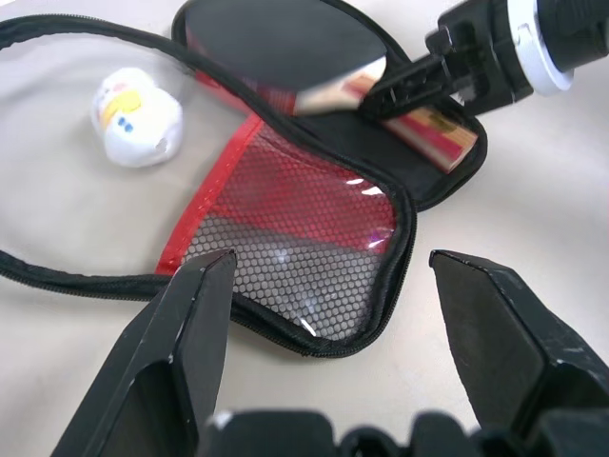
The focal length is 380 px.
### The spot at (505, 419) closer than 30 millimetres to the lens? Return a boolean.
false

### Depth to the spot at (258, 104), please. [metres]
0.211

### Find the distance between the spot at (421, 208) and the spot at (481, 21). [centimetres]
9.9

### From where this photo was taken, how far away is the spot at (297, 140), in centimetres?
20.8

